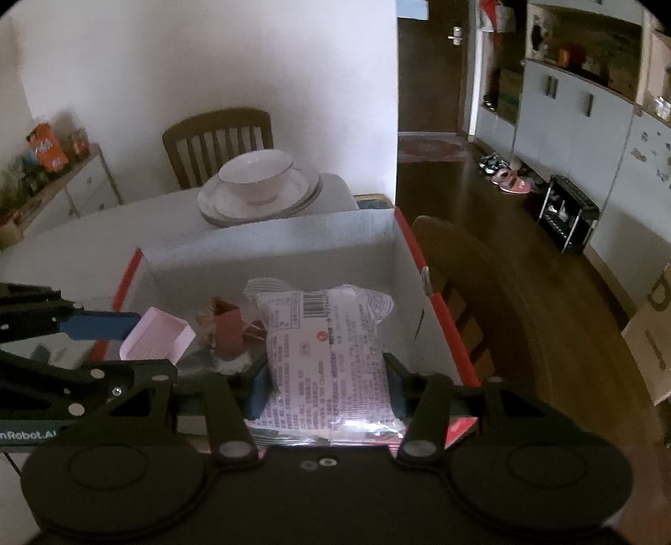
<question>Where along the depth axis is the wooden chair seen at (218, 143), counting from the camera? Roughly is fine.</question>
<answer>1103 mm</answer>
<question>Depth of the box seen at (268, 239) from the viewer? Roughly is fine.</question>
<answer>311 mm</answer>
<question>I need to know: is point (226, 120) nearer the camera than the pink tray seen at (157, 338) is?</question>
<answer>no</answer>
<question>How far from the camera would you say the reddish carton seen at (229, 325) is? Roughly is fine.</question>
<answer>273 mm</answer>
<question>closer one? point (290, 311) / point (255, 127)</question>
<answer>point (290, 311)</answer>
<question>Let me check the distance from the wooden chair seen at (218, 143) to the box seen at (268, 239). Roughly is fine.</question>
<answer>1027 mm</answer>
<question>distance camera point (438, 43)
Roughly is fine.</question>
<answer>2056 mm</answer>
<question>Depth check: is point (513, 342) in front of point (209, 157) from the camera's point of view?</question>
<answer>yes</answer>
